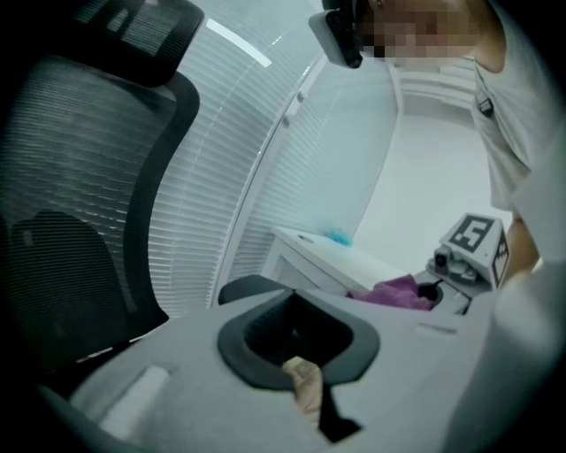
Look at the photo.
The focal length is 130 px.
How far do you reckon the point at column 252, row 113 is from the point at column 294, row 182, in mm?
The straight-line distance between the point at column 252, row 113 and the point at column 294, row 182 is 272 mm.
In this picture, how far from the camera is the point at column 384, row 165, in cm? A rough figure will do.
In this image, the depth of the point at column 384, row 165 is roughly 109 cm.
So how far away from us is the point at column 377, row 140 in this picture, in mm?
From where the picture was taken, the point at column 377, row 140 is about 822 mm away.
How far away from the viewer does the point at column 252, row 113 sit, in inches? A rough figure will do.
From the lens, the point at column 252, row 113 is about 12 in away.
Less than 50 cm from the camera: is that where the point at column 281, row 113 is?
Yes.
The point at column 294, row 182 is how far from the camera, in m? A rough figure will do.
Relative to the camera, the point at column 294, row 182 sits at a depth of 0.49 m.
